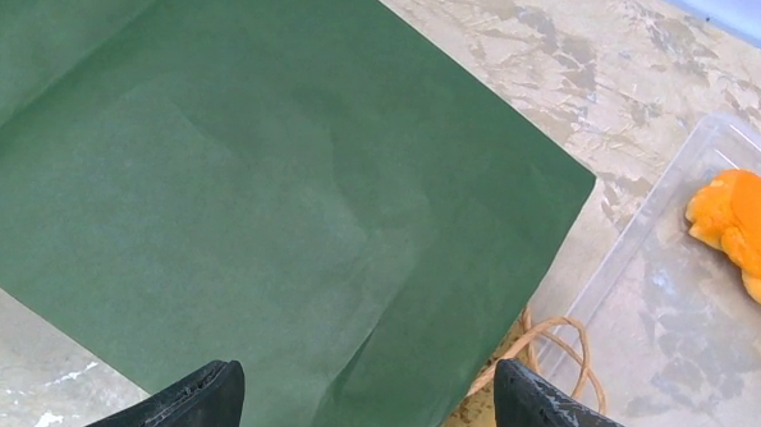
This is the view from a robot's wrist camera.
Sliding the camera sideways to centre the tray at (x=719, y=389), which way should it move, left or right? right
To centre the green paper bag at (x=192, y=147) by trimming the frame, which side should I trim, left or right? right
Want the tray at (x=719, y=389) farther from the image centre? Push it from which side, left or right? left
